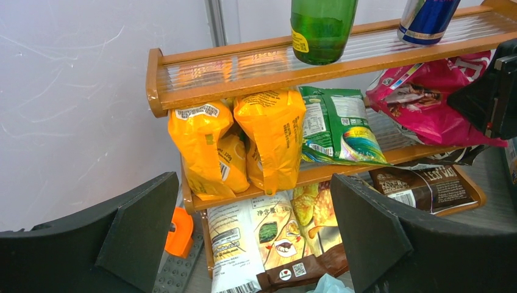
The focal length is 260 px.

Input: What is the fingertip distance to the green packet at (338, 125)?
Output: It's 10.5 inches.
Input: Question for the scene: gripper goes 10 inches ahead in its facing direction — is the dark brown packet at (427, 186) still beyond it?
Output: No
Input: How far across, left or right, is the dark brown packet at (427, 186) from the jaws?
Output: Something like 11.4 inches to the right.
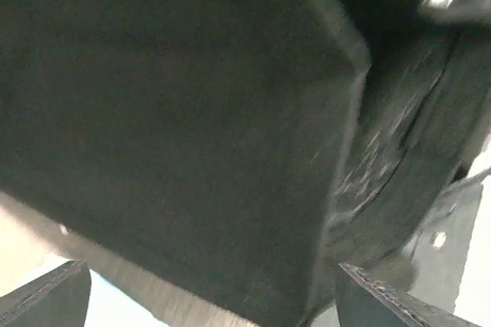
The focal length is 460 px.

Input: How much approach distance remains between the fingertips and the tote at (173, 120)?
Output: Looks like 2.5 inches.
